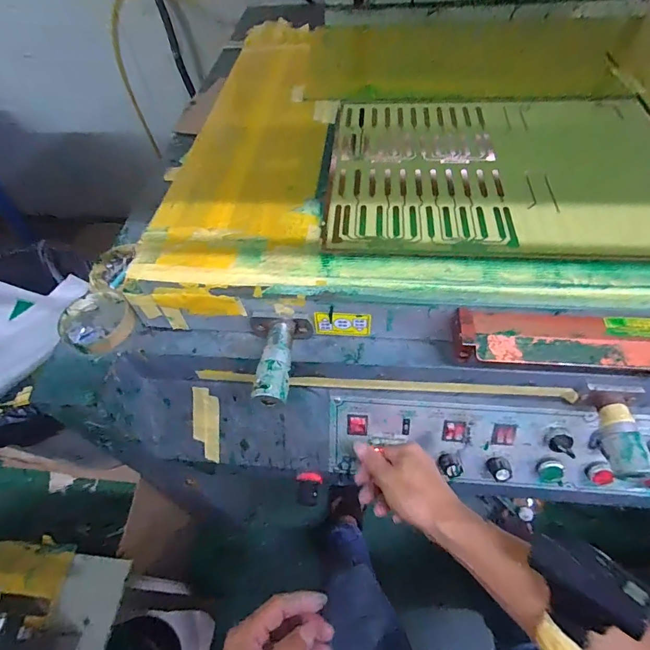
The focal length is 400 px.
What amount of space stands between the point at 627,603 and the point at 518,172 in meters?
0.444

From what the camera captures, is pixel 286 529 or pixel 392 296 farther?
pixel 286 529

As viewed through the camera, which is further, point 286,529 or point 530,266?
point 286,529

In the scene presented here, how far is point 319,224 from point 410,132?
229 millimetres

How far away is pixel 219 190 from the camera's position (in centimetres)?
51.4

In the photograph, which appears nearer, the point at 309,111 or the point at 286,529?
the point at 309,111

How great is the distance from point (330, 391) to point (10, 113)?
1.728m

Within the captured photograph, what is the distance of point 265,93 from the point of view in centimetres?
65.7

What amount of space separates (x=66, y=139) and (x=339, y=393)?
1676 millimetres

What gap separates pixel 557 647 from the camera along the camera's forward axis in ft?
0.923

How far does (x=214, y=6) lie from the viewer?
1182 mm

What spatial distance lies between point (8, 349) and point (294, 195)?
3.381 feet

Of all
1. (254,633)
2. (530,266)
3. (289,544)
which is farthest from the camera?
(289,544)

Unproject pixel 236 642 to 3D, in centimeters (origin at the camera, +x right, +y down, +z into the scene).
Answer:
(-7.5, 26.6, 33.6)

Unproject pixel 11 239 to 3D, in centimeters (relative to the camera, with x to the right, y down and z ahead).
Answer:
(-130.7, -35.5, 167.2)

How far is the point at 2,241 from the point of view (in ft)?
5.402

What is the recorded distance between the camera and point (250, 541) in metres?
1.010

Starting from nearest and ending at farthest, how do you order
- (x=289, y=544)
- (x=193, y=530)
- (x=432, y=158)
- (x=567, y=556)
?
(x=567, y=556) → (x=432, y=158) → (x=193, y=530) → (x=289, y=544)

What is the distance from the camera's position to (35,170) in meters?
1.591

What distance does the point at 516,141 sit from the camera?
0.536m

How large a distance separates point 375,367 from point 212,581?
0.803 metres

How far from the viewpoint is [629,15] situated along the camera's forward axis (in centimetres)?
83.1

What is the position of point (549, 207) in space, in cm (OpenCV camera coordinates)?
(26.0, -13.6, 46.5)
